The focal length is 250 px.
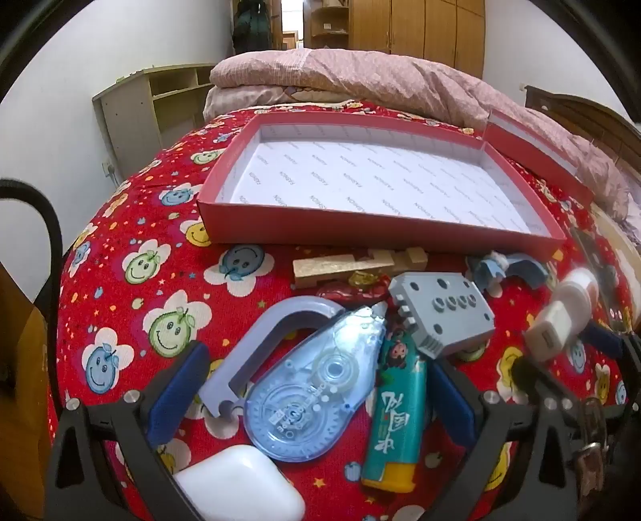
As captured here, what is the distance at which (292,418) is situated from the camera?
85 mm

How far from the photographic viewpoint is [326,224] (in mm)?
124

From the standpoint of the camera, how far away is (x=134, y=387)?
0.298ft

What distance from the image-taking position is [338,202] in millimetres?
170

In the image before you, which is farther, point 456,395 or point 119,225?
point 119,225

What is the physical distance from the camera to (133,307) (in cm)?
11.9

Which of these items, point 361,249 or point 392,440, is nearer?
point 392,440

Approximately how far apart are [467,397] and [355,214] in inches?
3.74

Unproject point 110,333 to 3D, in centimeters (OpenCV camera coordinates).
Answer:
(-11.6, 3.5, 10.6)

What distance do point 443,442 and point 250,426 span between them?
0.278ft

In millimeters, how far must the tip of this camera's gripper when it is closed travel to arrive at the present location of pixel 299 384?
40

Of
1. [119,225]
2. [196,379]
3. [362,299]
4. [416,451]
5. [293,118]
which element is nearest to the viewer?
[416,451]

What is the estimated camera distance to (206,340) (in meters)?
0.11

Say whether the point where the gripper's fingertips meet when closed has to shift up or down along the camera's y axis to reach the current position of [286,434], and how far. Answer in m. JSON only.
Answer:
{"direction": "down", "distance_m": 0.028}

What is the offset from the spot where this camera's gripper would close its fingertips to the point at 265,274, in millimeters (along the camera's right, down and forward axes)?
(-25, -34, 5)

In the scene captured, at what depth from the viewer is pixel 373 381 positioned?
0.313ft

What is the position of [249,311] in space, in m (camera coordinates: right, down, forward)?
(-0.031, 0.019, 0.122)

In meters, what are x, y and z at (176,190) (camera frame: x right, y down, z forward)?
(-0.118, -0.074, 0.186)

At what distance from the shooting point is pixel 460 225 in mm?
115

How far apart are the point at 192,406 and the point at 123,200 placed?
20.9 centimetres

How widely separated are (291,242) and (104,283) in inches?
5.29

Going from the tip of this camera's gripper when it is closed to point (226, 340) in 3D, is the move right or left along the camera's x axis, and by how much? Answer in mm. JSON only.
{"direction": "left", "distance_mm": 41}

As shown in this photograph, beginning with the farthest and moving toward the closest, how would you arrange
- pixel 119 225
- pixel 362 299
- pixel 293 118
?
pixel 293 118 → pixel 119 225 → pixel 362 299

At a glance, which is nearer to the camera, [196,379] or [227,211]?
[196,379]

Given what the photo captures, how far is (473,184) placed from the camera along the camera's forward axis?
0.20 metres
